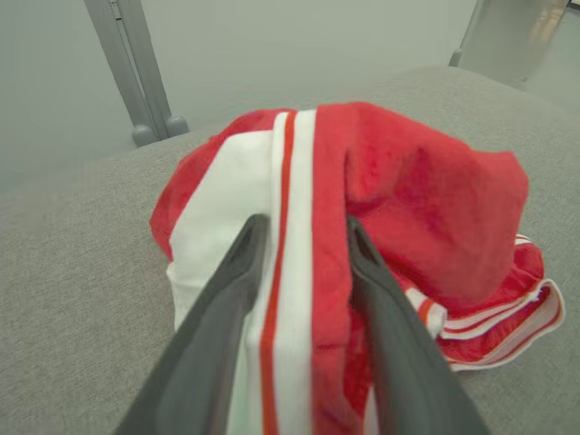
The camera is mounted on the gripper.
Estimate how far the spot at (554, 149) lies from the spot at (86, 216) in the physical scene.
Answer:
around 54.8 cm
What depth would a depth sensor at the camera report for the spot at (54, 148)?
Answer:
around 51.7 cm
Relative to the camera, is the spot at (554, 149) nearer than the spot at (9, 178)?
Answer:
yes
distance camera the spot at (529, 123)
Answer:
around 42.6 cm
